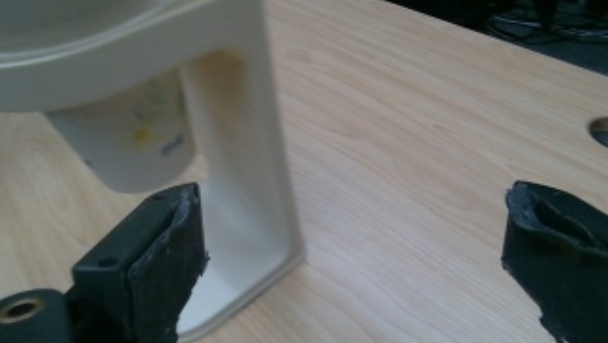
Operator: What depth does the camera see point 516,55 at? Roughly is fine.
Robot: roughly 45 centimeters
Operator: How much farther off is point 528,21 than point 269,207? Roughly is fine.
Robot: roughly 152 centimeters
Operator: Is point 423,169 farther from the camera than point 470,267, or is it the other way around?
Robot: point 423,169
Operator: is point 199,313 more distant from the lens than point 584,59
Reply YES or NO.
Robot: NO
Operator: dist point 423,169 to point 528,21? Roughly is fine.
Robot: roughly 182 centimeters
